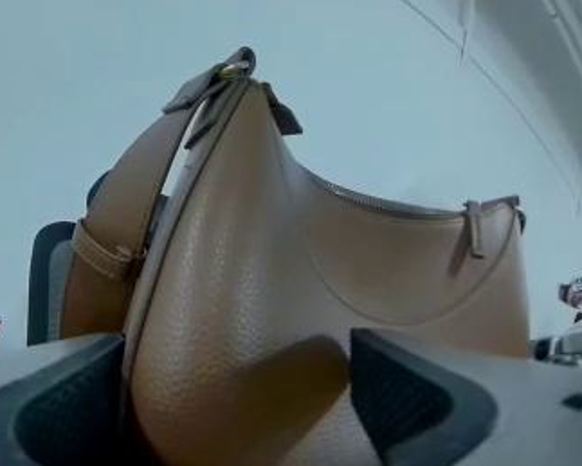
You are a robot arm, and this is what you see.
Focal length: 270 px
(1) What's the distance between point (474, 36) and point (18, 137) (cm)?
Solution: around 212.8 centimeters
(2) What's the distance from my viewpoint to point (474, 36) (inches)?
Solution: around 47.0 inches
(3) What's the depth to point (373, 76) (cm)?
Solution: around 95.0 centimeters
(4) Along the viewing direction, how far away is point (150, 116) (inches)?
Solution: around 26.0 inches
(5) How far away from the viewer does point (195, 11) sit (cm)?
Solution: around 64.3 centimeters
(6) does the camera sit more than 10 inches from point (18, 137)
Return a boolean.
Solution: true
